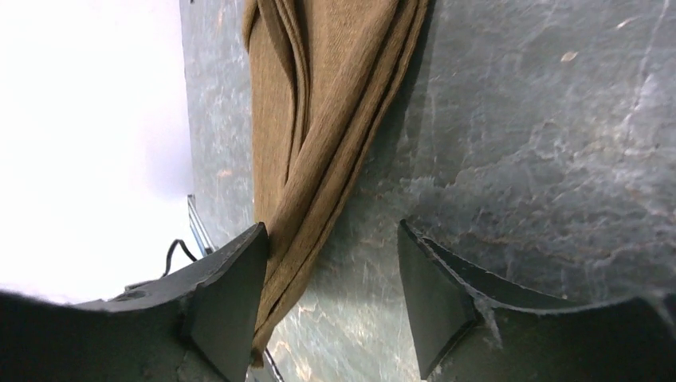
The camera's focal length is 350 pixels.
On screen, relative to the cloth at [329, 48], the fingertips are lower.
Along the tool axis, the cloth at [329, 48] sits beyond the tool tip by 0.077 m.
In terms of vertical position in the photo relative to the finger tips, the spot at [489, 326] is further down.
